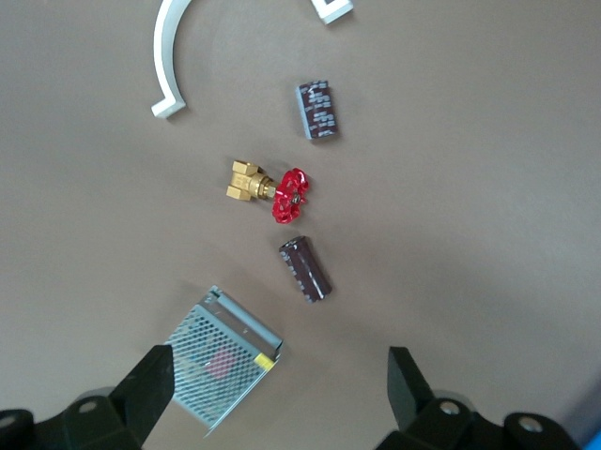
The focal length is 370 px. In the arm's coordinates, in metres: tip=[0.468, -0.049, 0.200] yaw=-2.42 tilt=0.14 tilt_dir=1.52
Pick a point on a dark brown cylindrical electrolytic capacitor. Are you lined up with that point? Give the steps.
Dark brown cylindrical electrolytic capacitor: at (297, 253)
Spot straight below the gripper: (311, 256)
Error right in the image: about -0.013 m
Error up in the image: about 0.005 m
Image right, in the arm's axes = (cos(yaw), sin(yaw)) = (cos(-2.42), sin(-2.42)) = (-0.751, -0.661)
Image up, in the arm's axes = (-sin(yaw), cos(yaw)) = (0.661, -0.751)
Move = error right * image right + error up * image up = -0.013 * (-0.751, -0.661) + 0.005 * (0.661, -0.751) = (0.013, 0.005) m
New position = tip + move = (0.468, -0.049) + (0.013, 0.005) = (0.481, -0.044) m
Distance to move = sqrt(0.013^2 + 0.005^2) = 0.014 m
Lined up (within 0.02 m)? 0.014 < 0.02, so yes
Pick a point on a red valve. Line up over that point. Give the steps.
Red valve: at (288, 199)
Spot straight below the gripper: (311, 256)
Error right in the image: about -0.018 m
Error up in the image: about 0.058 m
Image right, in the arm's axes = (cos(yaw), sin(yaw)) = (cos(-2.42), sin(-2.42)) = (-0.751, -0.661)
Image up, in the arm's axes = (-sin(yaw), cos(yaw)) = (0.661, -0.751)
Move = error right * image right + error up * image up = -0.018 * (-0.751, -0.661) + 0.058 * (0.661, -0.751) = (0.052, -0.032) m
New position = tip + move = (0.468, -0.049) + (0.052, -0.032) = (0.520, -0.081) m
Distance to move = sqrt(0.052^2 + (-0.032)^2) = 0.061 m
Lined up to begin with (within 0.02 m)? 0.061 >= 0.02, so no
